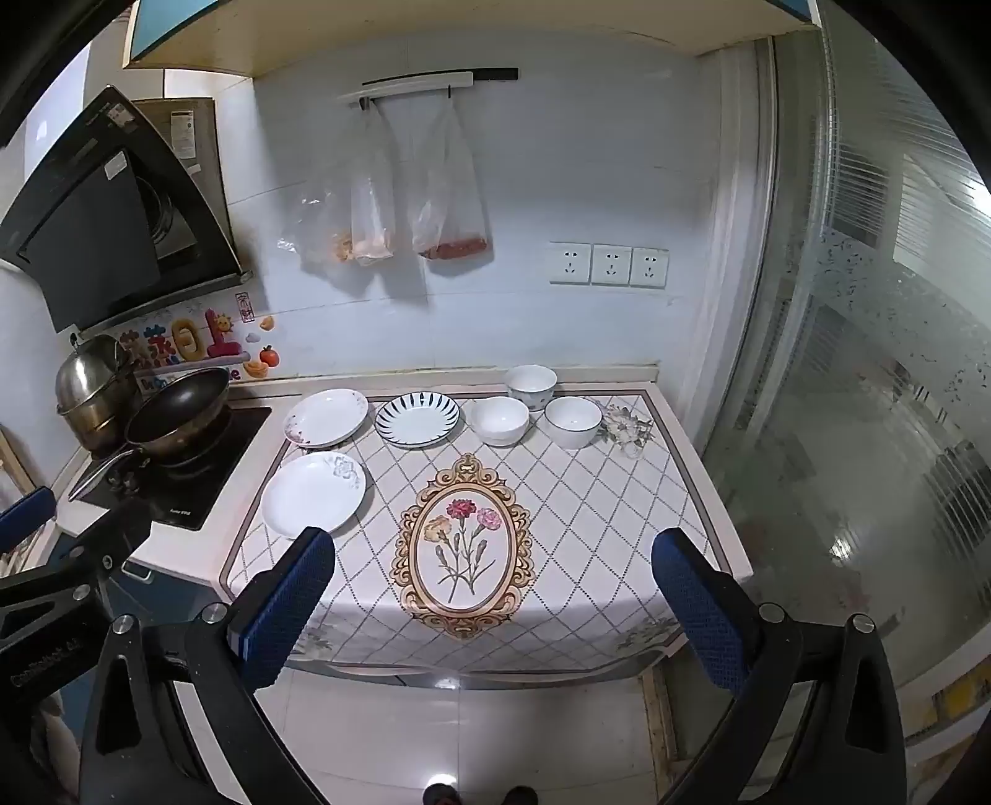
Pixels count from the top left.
To bring the plate located at (318, 490) to the white dark-rimmed bowl located at (497, 423), should the robot move it toward the left or the right side of the image?
right
Suppose the fingers open to 190 millimetres. Is the white dark-rimmed bowl located at (497, 423) narrow enough to slip between them? Reply YES or NO.
YES
